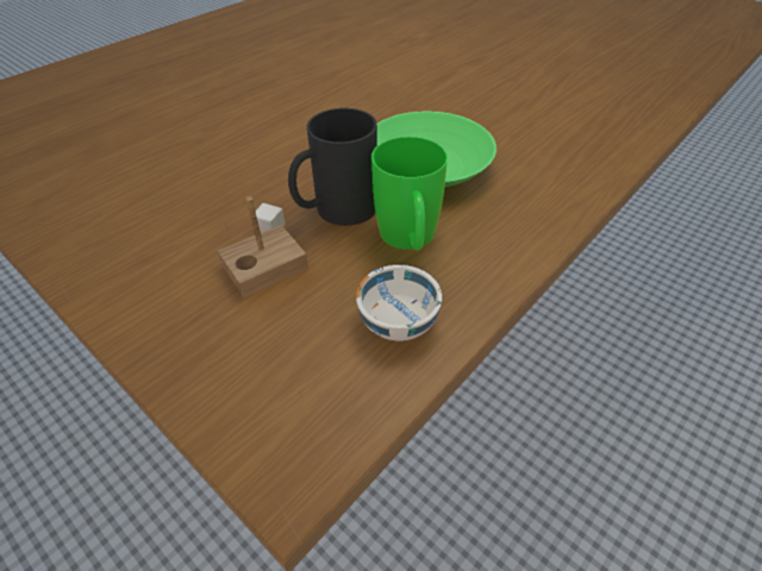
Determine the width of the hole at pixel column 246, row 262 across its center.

About 24 millimetres

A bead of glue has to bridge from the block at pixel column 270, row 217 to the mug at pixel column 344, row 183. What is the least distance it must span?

About 21 millimetres

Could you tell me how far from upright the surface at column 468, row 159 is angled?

About 60 deg

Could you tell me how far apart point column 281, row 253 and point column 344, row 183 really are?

About 109 millimetres

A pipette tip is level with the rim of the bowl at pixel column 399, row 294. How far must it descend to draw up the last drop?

About 31 millimetres

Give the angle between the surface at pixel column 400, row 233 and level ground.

About 83 deg

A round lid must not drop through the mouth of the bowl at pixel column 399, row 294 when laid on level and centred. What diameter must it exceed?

About 76 millimetres

